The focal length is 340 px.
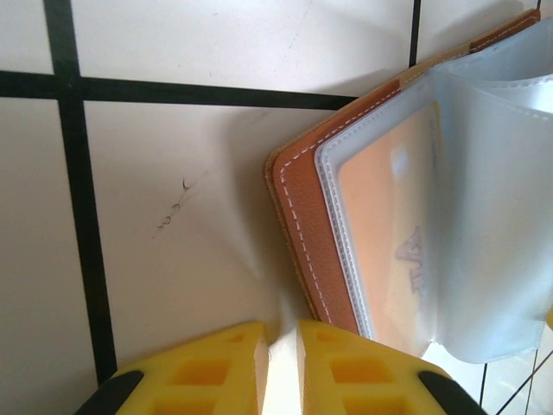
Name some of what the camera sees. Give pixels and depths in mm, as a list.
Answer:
- pale orange credit card [389,242]: 94 mm

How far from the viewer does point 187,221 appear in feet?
0.244

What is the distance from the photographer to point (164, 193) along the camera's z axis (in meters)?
0.070

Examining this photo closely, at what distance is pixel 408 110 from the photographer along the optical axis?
94mm

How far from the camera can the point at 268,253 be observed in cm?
8.9

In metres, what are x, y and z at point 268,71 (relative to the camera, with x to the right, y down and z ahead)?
(-0.002, -0.032, 0.080)

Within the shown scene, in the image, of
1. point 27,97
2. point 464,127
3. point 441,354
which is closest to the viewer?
point 27,97

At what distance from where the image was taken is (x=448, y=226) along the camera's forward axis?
115mm

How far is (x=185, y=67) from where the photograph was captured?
6.8cm

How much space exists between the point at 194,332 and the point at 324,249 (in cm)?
3.6

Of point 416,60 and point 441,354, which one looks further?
point 441,354

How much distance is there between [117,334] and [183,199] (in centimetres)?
3.1

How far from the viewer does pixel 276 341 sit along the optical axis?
9.7 cm

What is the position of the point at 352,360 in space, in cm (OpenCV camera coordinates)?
(1.6, 3.1, 7.0)

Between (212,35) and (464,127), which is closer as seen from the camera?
(212,35)

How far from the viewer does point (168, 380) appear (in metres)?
0.062

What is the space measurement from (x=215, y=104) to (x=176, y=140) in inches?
0.47
